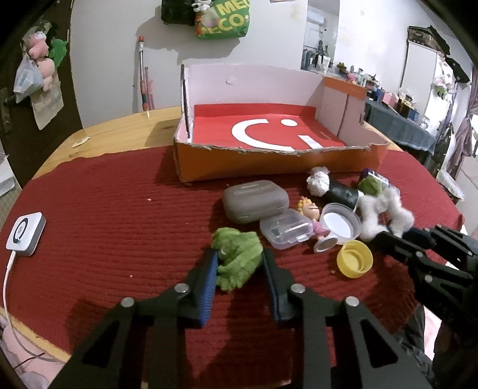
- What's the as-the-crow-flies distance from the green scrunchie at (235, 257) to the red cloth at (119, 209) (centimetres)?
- 13.0 cm
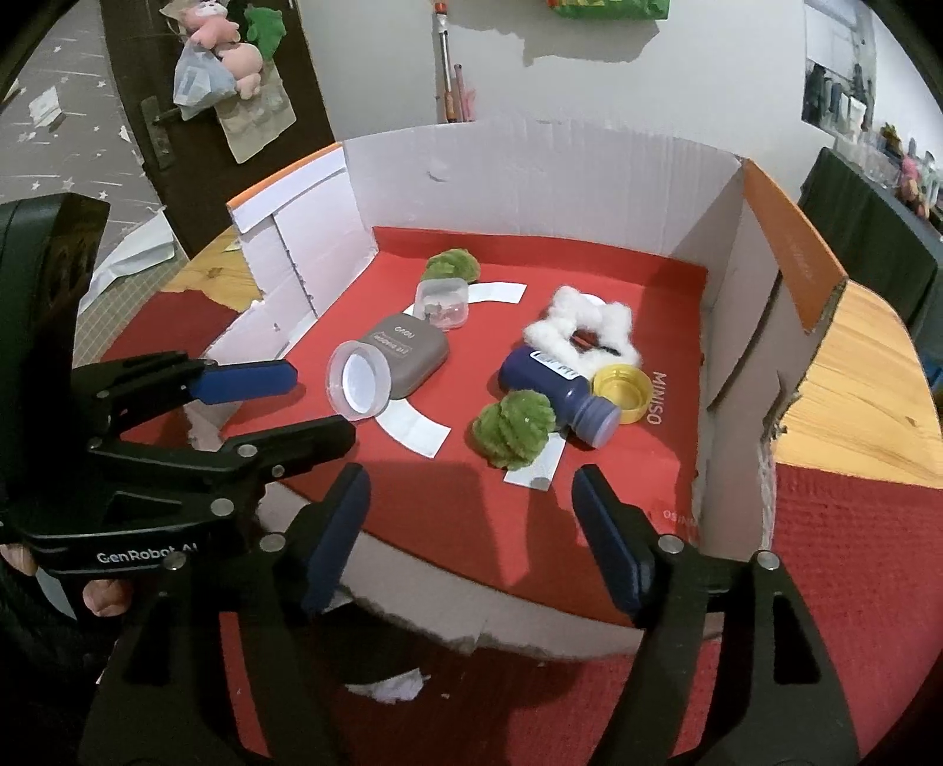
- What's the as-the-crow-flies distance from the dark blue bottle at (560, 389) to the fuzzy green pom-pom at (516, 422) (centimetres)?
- 2.7 cm
